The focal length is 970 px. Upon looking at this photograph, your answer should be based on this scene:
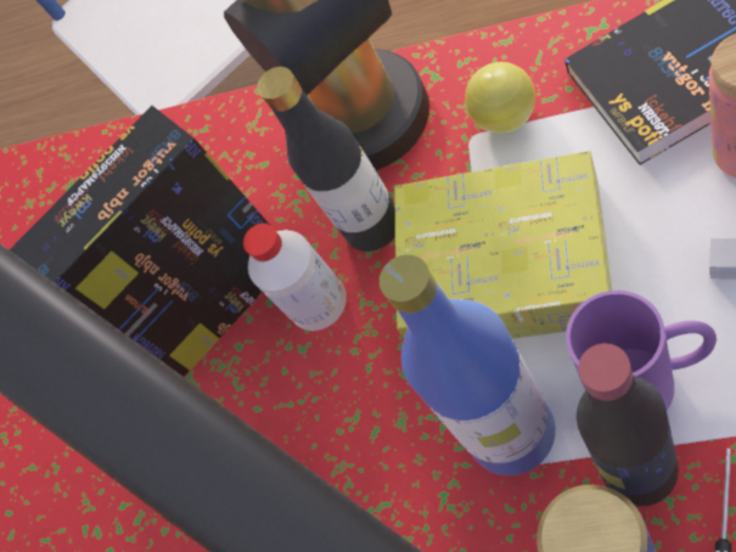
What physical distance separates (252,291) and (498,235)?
0.255 m

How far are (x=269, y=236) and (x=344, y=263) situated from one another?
136mm

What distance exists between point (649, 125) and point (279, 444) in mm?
441

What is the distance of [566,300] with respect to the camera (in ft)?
2.578

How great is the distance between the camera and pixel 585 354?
0.576 m

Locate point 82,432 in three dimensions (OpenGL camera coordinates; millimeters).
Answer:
(-106, -58, -363)

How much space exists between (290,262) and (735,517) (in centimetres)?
41.1

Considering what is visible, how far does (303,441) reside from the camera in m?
0.873

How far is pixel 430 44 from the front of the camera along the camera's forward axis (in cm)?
102.6

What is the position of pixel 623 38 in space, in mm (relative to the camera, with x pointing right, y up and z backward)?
(244, 227, -919)

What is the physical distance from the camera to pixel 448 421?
2.246ft

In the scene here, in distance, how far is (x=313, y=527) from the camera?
1.147 ft

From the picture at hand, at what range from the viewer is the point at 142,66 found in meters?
1.750

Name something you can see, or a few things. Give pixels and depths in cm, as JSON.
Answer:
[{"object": "ball", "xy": [500, 97], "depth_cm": 89.1}, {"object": "bottle", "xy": [625, 427], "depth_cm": 61.1}]

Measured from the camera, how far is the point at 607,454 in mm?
636
